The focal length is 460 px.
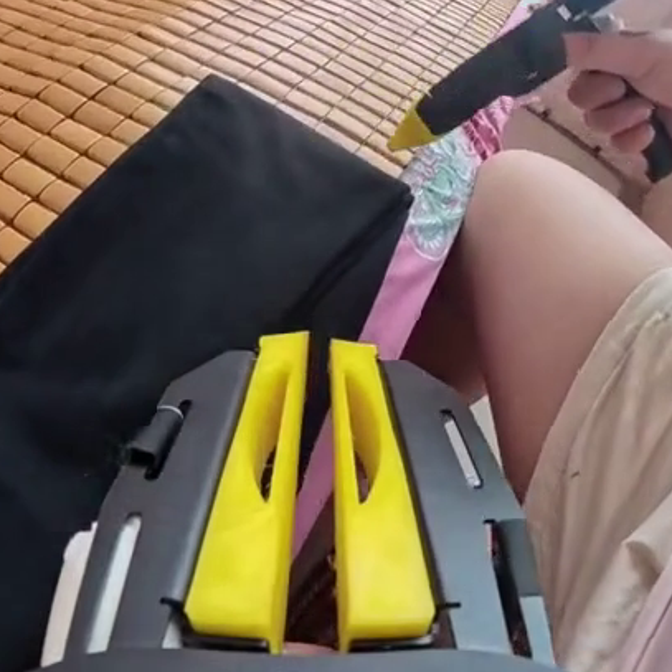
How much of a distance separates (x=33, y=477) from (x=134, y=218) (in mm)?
155

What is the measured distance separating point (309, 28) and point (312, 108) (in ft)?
0.457

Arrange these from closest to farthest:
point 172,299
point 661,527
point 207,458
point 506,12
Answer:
1. point 207,458
2. point 661,527
3. point 172,299
4. point 506,12

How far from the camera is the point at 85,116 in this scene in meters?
0.300

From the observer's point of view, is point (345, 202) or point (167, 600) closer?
point (167, 600)

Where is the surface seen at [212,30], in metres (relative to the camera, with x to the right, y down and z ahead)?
(-0.117, -0.293, 0.380)

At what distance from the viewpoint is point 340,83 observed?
0.387 metres

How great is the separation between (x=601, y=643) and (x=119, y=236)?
310mm

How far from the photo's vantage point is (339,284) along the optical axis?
272mm

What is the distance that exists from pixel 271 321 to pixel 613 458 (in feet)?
0.657

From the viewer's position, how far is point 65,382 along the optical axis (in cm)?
20.9

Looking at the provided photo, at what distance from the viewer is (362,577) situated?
0.066 metres

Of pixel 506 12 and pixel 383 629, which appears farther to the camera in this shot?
pixel 506 12

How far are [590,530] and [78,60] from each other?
50.4cm

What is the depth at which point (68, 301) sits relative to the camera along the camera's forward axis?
22.5 centimetres

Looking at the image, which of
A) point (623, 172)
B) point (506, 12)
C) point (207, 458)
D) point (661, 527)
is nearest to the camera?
point (207, 458)

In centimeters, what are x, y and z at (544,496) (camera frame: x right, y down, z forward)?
(12.2, 9.3, 24.7)

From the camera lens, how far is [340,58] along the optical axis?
1.334 ft

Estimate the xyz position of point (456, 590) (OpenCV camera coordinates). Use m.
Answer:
(0.018, 0.038, 0.063)

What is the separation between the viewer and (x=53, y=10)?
1.145 ft

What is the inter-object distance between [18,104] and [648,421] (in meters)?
0.479

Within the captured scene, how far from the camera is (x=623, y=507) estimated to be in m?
0.200

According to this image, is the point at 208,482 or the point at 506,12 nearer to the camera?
the point at 208,482
